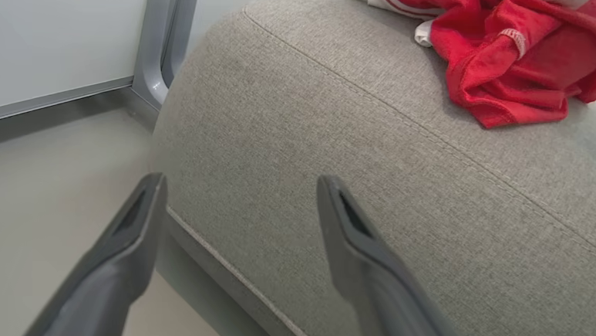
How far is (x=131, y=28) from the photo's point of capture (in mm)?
538

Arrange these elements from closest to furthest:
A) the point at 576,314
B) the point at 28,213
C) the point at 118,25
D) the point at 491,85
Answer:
the point at 576,314 < the point at 491,85 < the point at 28,213 < the point at 118,25

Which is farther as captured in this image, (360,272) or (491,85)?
(491,85)

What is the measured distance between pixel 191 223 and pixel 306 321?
145 millimetres

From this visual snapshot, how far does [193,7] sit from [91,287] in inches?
25.36

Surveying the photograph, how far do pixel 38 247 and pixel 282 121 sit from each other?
329 mm

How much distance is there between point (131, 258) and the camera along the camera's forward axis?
73 millimetres

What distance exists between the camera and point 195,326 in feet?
1.371

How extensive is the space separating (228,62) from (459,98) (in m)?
0.179

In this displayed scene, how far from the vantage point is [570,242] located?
0.862 feet

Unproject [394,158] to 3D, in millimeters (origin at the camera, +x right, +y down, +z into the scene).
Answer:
(67, -7, 279)

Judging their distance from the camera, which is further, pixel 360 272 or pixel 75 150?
pixel 75 150

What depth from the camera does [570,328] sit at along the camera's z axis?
25.8 centimetres

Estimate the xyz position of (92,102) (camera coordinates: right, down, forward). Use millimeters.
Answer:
(-365, -119, 620)

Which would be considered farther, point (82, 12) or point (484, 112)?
point (82, 12)

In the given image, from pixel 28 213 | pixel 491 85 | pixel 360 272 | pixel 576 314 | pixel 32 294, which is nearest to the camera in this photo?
pixel 360 272

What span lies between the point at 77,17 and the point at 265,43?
0.308m

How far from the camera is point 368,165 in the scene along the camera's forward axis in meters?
0.282

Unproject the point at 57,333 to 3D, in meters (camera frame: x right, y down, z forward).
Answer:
(-0.039, 0.027, 0.055)

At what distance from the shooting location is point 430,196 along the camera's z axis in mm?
273

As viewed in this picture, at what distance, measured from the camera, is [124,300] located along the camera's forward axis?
0.072m

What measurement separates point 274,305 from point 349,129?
0.185 metres

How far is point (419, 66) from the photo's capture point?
31.6 cm
